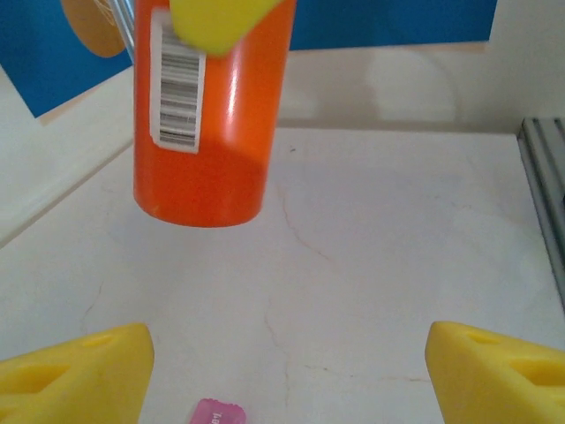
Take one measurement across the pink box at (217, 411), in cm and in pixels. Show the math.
True size: about 4.0 cm
Opposite edges: (194, 411), (244, 411)
Size in pixels = 244 - 194 = 50 px
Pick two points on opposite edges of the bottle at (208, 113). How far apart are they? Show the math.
True size: about 4.8 cm
Opposite edges: (134, 113), (276, 113)
Size in pixels = 276 - 134 = 142 px
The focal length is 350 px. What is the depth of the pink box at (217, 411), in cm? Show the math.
Distance from the camera = focal length * true size / size in pixels = 350 * 4.0 / 50 = 28.0 cm
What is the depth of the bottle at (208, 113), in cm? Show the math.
Distance from the camera = focal length * true size / size in pixels = 350 * 4.8 / 142 = 11.8 cm
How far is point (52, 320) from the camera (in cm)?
39.3
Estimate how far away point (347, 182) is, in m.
0.514
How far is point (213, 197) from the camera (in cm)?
12.0
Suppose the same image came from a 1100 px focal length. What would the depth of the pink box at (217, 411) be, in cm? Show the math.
Distance from the camera = focal length * true size / size in pixels = 1100 * 4.0 / 50 = 88.0 cm
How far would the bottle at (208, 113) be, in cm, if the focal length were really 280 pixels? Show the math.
Distance from the camera = focal length * true size / size in pixels = 280 * 4.8 / 142 = 9.5 cm
